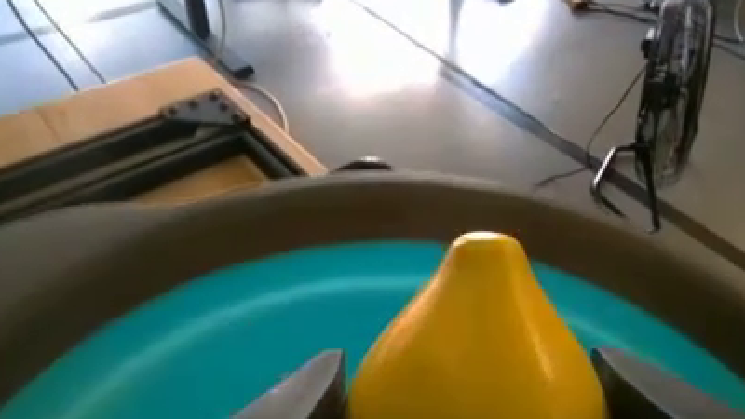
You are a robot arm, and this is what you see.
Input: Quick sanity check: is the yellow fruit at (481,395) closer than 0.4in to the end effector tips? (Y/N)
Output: N
